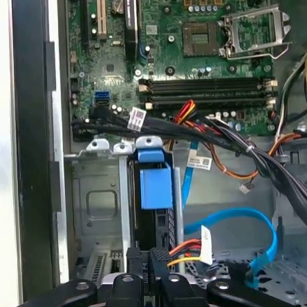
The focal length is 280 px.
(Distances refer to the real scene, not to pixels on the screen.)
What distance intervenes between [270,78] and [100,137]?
0.694 feet

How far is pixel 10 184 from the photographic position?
0.324 meters

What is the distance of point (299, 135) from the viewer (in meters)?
0.310

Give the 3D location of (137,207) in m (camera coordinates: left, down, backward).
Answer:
(0.011, 0.037, -0.188)

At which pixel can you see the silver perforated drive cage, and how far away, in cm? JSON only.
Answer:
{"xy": [95, 200], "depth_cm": 33.0}

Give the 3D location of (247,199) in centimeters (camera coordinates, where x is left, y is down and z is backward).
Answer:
(-11.7, 5.7, -35.3)

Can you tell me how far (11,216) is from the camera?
323mm

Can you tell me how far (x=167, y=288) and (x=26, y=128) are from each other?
0.119 metres

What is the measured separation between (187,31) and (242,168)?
179 mm

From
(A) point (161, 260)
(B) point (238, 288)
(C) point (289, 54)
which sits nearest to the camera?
(B) point (238, 288)

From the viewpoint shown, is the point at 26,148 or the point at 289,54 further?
the point at 289,54

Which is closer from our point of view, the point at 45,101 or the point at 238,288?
the point at 238,288

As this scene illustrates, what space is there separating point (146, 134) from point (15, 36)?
0.137 meters

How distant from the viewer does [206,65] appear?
1.105 ft

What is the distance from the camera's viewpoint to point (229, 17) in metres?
0.337

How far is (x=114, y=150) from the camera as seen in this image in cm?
18.1

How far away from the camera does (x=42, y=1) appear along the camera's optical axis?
164mm

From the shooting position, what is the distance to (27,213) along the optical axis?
15.8cm

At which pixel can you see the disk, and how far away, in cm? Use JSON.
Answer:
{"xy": [154, 186], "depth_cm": 18.4}
